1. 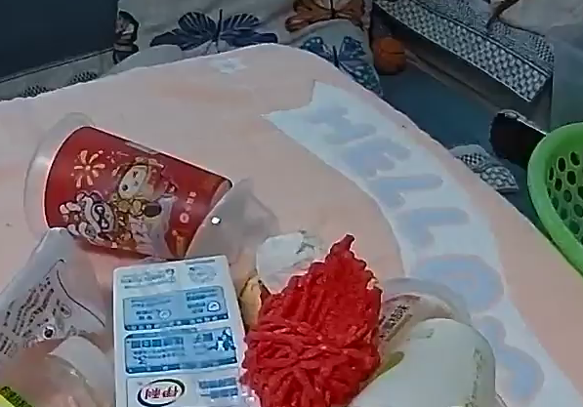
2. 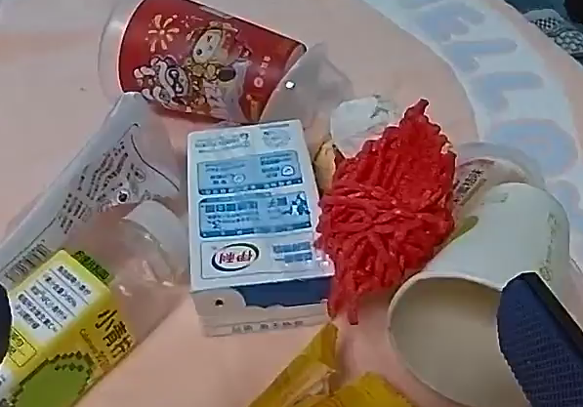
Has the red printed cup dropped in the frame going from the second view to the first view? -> yes
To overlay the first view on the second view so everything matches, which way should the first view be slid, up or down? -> up
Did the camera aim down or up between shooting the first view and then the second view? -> down
